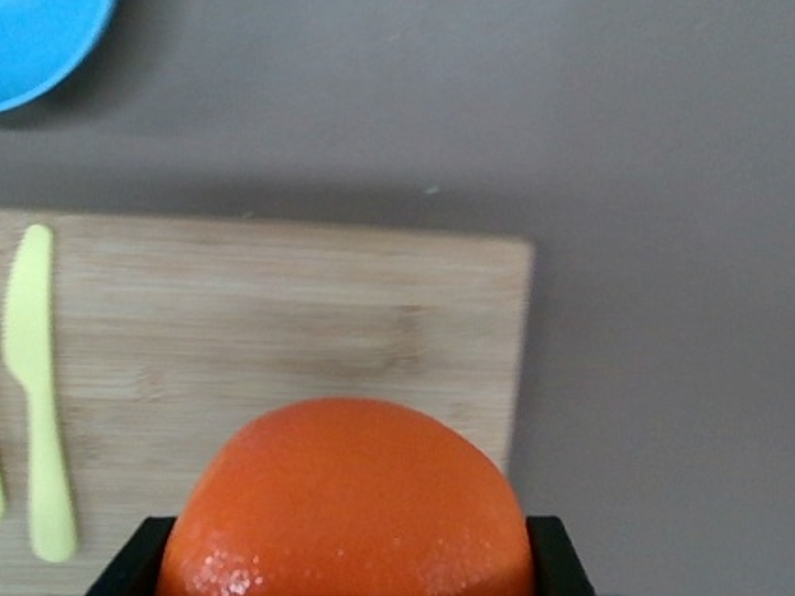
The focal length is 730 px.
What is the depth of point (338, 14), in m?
0.327
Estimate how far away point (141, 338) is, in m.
0.345
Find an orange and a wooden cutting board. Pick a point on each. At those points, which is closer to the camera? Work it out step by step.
Orange: at (347, 565), depth ~ 12.1 cm
Wooden cutting board: at (194, 325), depth ~ 34.6 cm
Compare the depths: 12.1 < 34.6
Closer to the camera: orange
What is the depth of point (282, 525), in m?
0.126
